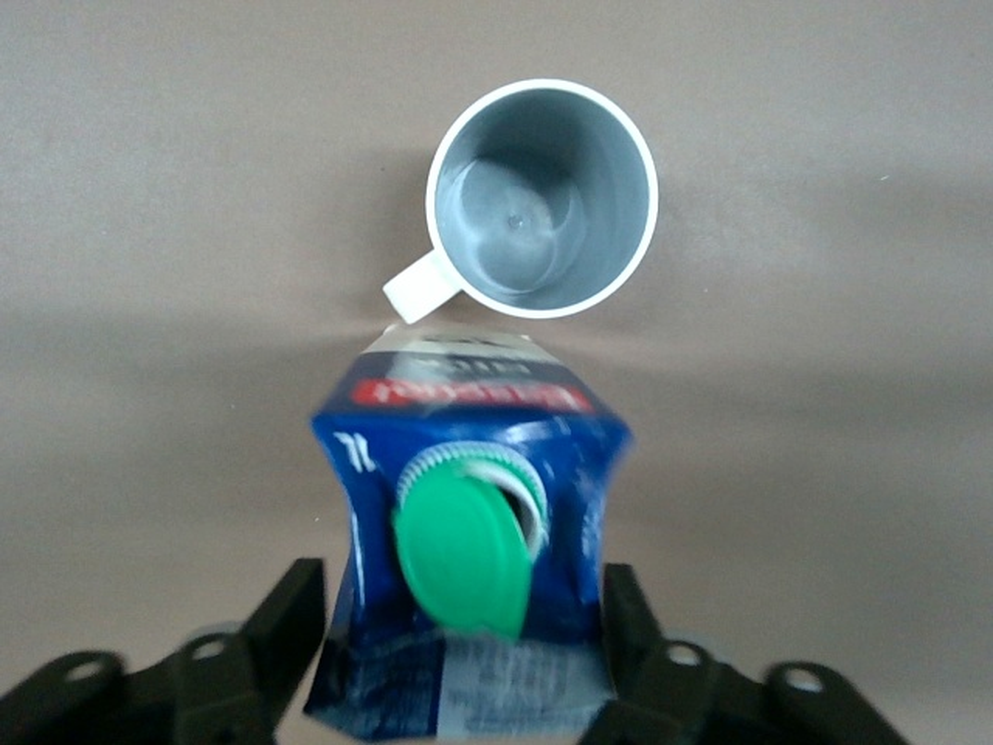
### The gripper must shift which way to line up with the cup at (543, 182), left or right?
right

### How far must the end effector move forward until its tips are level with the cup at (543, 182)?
0.150 meters

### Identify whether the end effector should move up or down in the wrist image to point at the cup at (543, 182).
up

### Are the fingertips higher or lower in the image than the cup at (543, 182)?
lower

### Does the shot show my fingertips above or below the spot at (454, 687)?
above

